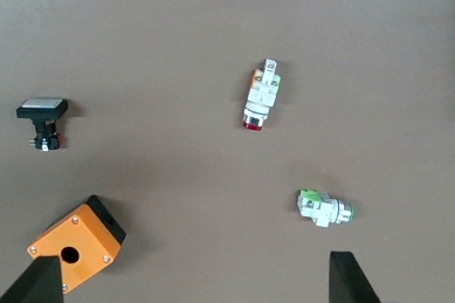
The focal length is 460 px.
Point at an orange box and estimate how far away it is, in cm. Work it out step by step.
Location: (87, 239)
Edge pixels: (60, 220), (98, 272)
Size in pixels = sqrt((98 - 60)**2 + (272 - 220)**2) = 64 px
True size ~ 7.5 cm
Distance from the camera = focal length * true size / size in pixels = 460 * 7.5 / 64 = 53.9 cm
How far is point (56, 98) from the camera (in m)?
0.556
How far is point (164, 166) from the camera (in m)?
0.569
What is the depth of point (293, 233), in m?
0.579
